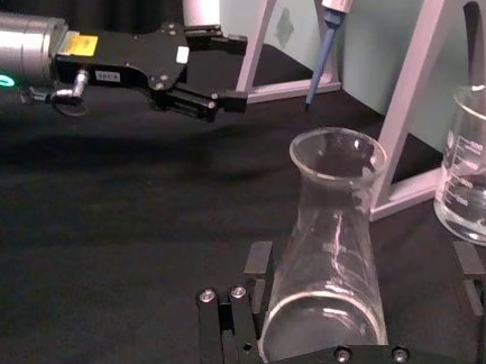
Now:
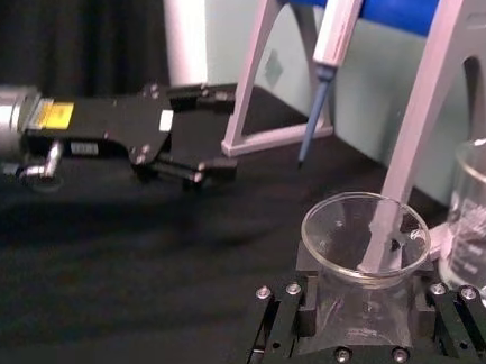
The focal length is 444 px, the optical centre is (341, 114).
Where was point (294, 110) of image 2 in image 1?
[303, 67]
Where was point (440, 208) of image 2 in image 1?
[437, 155]
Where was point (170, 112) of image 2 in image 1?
[186, 49]
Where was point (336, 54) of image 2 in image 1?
[343, 1]
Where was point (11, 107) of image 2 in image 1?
[42, 35]
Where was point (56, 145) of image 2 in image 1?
[83, 72]
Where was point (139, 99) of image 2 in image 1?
[158, 35]
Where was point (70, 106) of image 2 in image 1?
[94, 37]
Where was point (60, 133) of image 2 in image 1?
[86, 60]
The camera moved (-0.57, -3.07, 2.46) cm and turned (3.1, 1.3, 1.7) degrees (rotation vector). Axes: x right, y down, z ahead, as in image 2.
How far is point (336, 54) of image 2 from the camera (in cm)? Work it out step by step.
Match in image 1: (343, 1)
Lens distortion: small
With the camera's turn undone = (343, 1) rotated by (-3.1, -1.3, -1.7) degrees = (330, 26)
Parallax in y = 26 - 54 = -28 px
Pixels from centre = 26 - 114 = -88 px
Depth = (focal length × move down - pixels from centre × move ahead) / parallax = (444 × (-3.07) - (-88) × 2.46) / (-28) = (-1363.08 - (-216.48)) / (-28) = -1146.6 / (-28) = 40.9 cm
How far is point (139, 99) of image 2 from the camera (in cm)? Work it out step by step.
Match in image 1: (158, 35)
Lens distortion: small
With the camera's turn undone = (158, 35) rotated by (-3.1, -1.3, -1.7) degrees = (146, 65)
Parallax in y = 65 - 99 = -34 px
Pixels from centre = 65 - 114 = -49 px
Depth = (focal length × move down - pixels from centre × move ahead) / parallax = (444 × (-3.07) - (-49) × 2.46) / (-34) = (-1363.08 - (-120.54)) / (-34) = -1242.54 / (-34) = 36.5 cm
